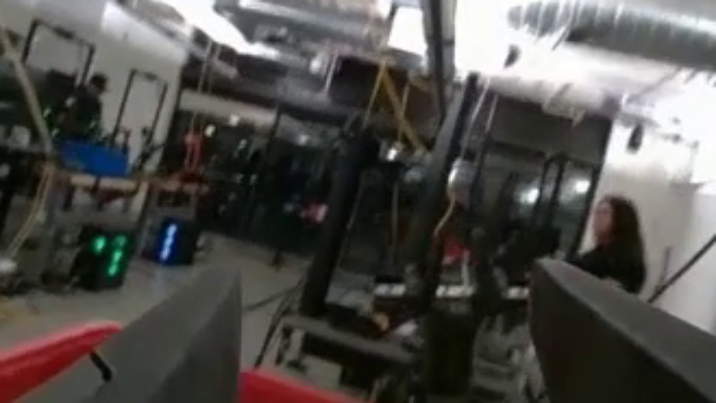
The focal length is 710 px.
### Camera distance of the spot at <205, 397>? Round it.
8 centimeters

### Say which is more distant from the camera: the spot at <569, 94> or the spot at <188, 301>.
the spot at <569, 94>

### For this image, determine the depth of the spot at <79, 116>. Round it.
518 centimeters

